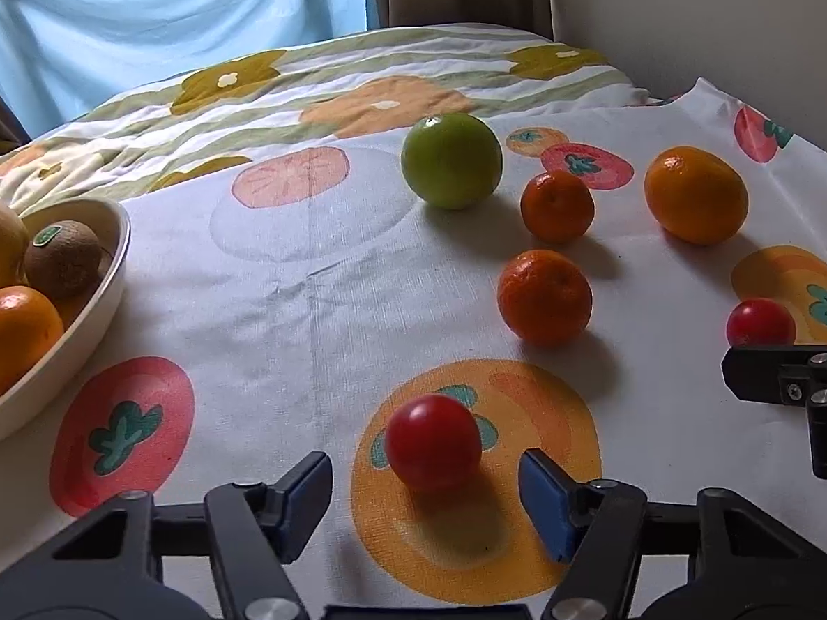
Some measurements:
For a two-finger grasp, how wide is the green fruit seen at (452, 157), in mm? Leave out the unit.
Answer:
53
What distance separates the kiwi seen at (64, 252) from the camera, in mm? Leave out the unit.
Answer:
227
How far does the green fruit seen at (452, 157) lie from the point of view of this shot, in mm? Leave out the unit.
Answer:
254
